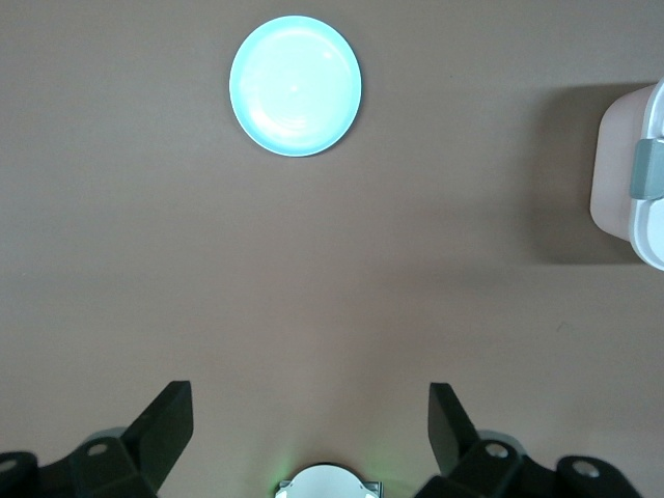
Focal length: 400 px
* **point 328,121 distance from lens:** 58 cm
* **point 220,113 distance to camera:** 59 cm
* **point 417,418 depth value:** 68 cm
* **deeper of point 642,161 and point 284,270:** point 284,270
* **point 167,226 distance from lens:** 63 cm
